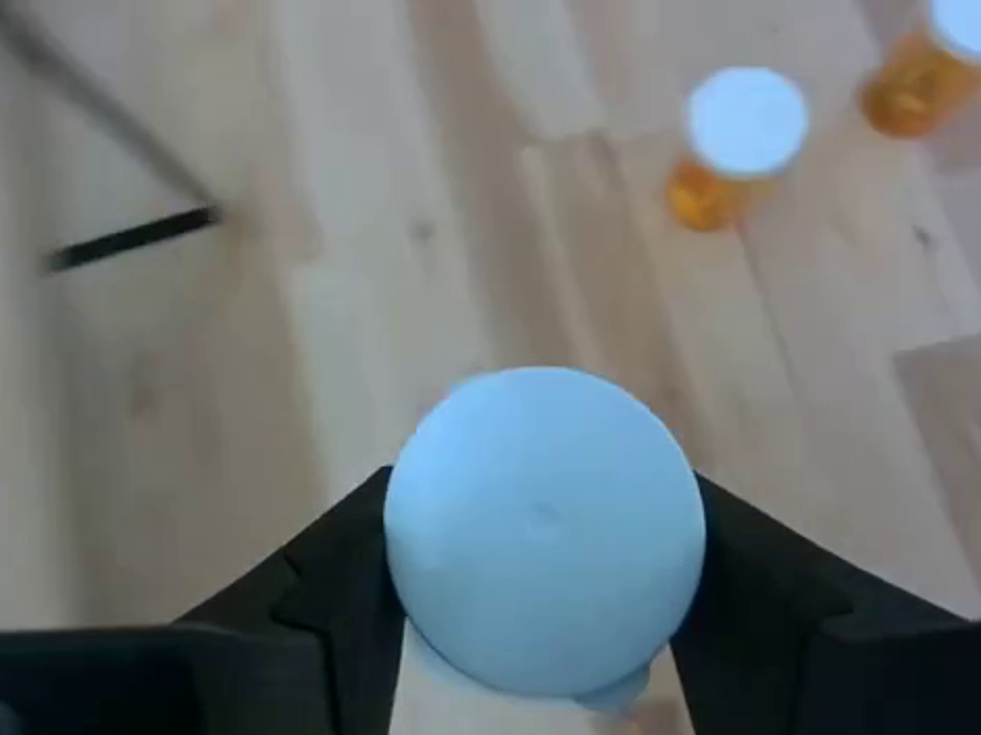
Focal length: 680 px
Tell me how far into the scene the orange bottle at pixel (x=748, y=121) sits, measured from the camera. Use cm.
25.6 centimeters.

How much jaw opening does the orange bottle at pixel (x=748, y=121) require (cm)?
4.2 centimeters.

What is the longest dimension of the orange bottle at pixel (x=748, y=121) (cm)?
7.1 centimeters.

